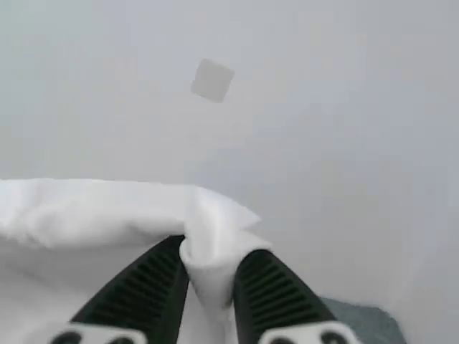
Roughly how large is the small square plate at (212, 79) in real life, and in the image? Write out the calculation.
Actual size ≈ 6.0 cm
Opposite edges: (205, 98), (218, 63)
Size in the image = sqrt((218 - 205)^2 + (98 - 63)^2) = 37 px
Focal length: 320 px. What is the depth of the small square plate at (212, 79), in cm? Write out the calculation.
Depth = focal length * actual size / size in the image = 320 * 6.0 / 37 = 51.9 cm
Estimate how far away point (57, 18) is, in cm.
49.2
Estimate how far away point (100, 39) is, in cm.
50.6
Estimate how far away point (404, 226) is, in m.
0.658
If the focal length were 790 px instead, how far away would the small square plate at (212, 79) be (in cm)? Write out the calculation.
Depth = focal length * actual size / size in the image = 790 * 6.0 / 37 = 128.1 cm
